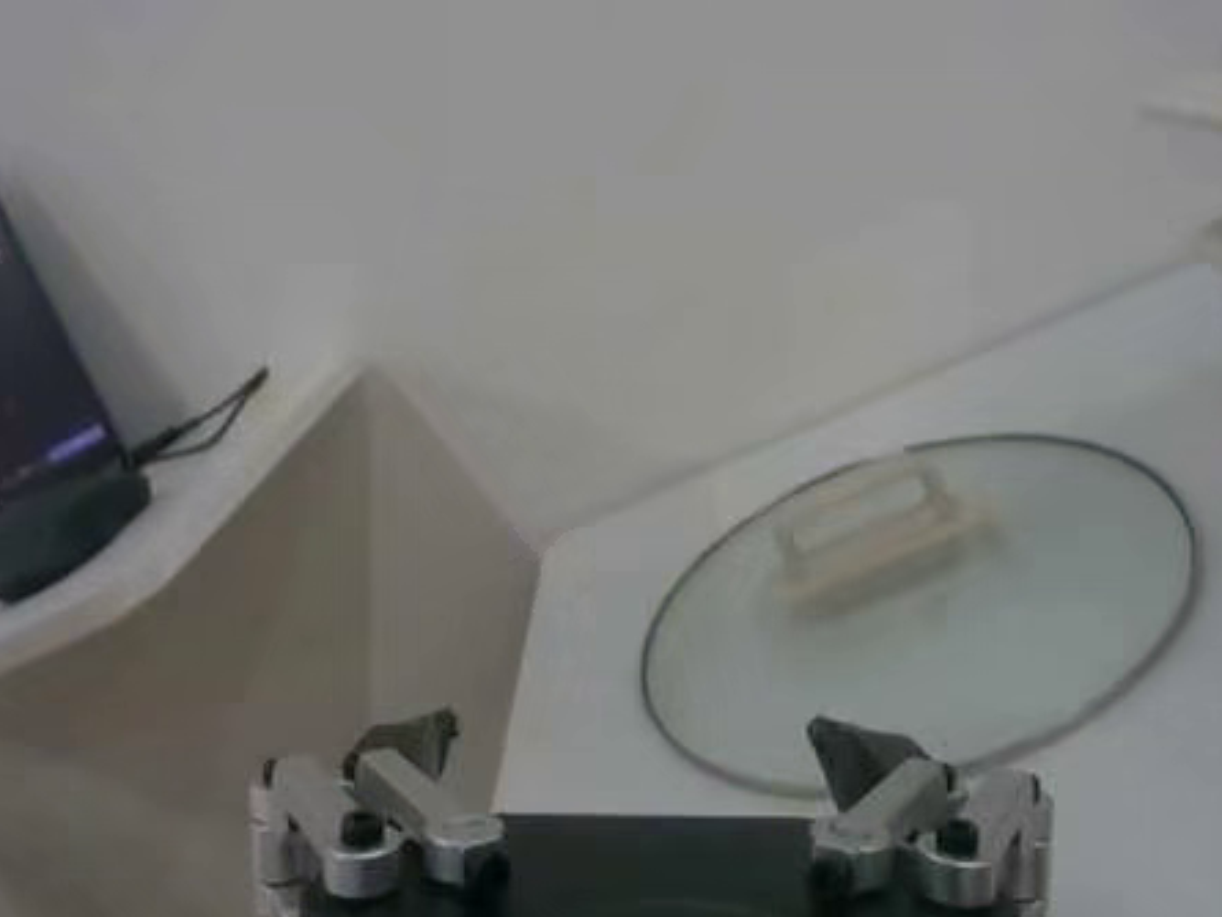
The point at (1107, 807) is 0 inches above the work surface.
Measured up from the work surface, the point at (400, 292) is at 9 inches.
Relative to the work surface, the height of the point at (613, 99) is 11 inches.
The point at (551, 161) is 10 inches above the work surface.
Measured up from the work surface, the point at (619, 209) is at 8 inches.
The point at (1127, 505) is 0 inches above the work surface.
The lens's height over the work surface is 11 inches.
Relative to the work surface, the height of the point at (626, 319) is 5 inches.
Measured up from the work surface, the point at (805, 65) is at 9 inches.
